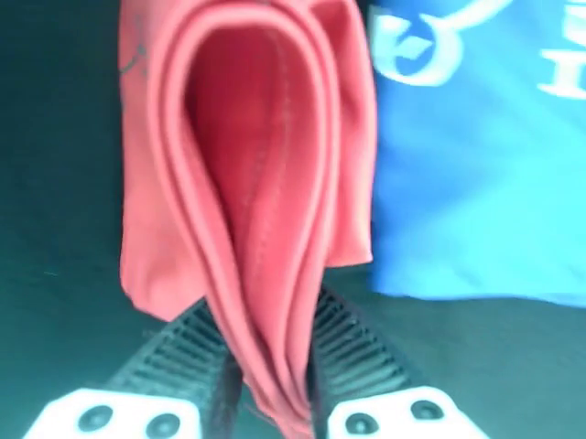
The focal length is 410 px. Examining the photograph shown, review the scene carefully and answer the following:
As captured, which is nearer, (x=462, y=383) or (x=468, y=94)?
(x=468, y=94)

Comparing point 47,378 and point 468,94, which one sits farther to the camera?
point 47,378

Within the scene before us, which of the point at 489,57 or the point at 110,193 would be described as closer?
the point at 489,57

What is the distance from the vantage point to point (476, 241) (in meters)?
0.181

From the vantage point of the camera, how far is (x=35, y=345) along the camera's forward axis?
246 mm

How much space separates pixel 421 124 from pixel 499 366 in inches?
6.32

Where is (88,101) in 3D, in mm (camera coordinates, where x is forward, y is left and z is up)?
(225, 118, 64)

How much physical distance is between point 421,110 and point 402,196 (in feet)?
0.120

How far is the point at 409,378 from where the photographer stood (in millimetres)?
87

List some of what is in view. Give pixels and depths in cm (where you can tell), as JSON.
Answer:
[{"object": "blue shirt", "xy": [476, 155], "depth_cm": 17.5}, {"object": "folded red shirt", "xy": [252, 210]}]

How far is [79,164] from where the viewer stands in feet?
0.757

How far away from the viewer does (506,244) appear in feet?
0.601

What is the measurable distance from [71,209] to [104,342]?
0.264ft

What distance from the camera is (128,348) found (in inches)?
9.73

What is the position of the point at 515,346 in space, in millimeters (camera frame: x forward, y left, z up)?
(244, -123, -74)

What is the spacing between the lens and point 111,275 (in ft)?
0.786

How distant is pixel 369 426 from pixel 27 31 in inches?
10.04

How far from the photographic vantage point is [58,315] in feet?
0.798
